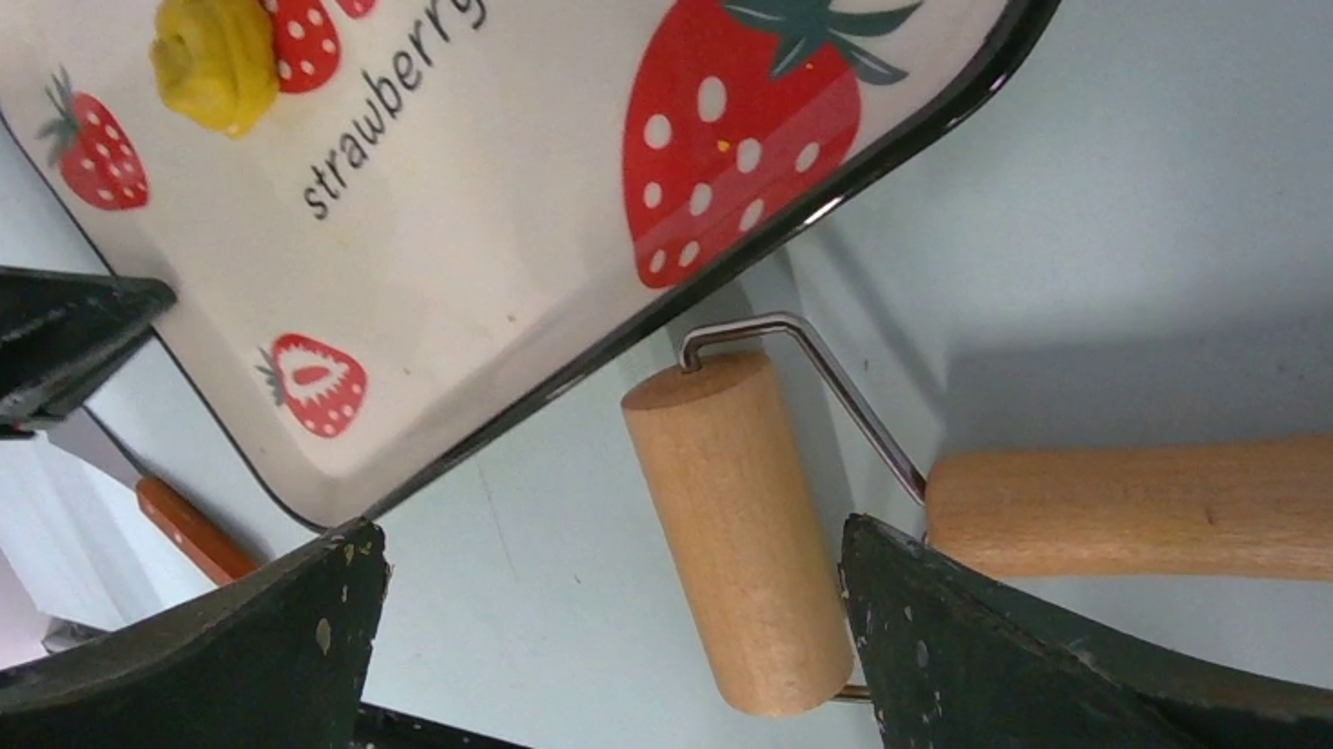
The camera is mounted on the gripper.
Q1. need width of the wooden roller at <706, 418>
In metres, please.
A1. That'd be about 0.039 m.

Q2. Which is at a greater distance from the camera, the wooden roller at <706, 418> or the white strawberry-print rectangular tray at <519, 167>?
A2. The white strawberry-print rectangular tray is further away.

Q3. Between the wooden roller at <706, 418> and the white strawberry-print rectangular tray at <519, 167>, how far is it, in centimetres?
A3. About 9.4 cm apart.

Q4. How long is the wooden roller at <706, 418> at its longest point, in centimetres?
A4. It measures roughly 9.6 cm.

